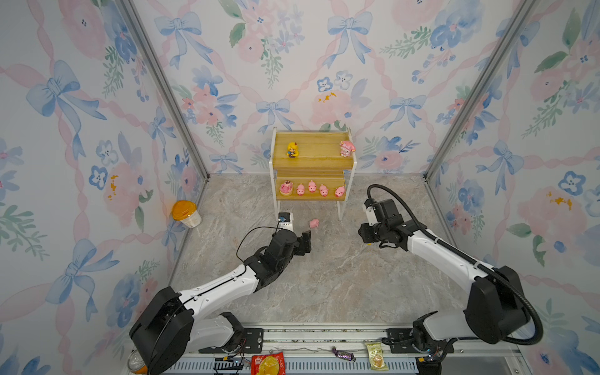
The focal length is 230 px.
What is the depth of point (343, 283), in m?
0.883
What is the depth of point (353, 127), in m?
1.043
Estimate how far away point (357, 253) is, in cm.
95.8
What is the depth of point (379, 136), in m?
1.095
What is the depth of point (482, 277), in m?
0.454
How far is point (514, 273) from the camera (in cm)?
44.6
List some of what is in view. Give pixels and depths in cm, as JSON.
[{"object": "yellow bear toy", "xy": [292, 147], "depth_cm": 78.7}, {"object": "pink bear toy on cookie", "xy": [286, 188], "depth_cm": 92.4}, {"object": "pink pig toy lying", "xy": [323, 191], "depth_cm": 92.8}]
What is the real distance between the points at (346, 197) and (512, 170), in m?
0.547
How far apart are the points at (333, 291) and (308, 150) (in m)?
0.526
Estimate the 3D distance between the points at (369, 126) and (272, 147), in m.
0.489
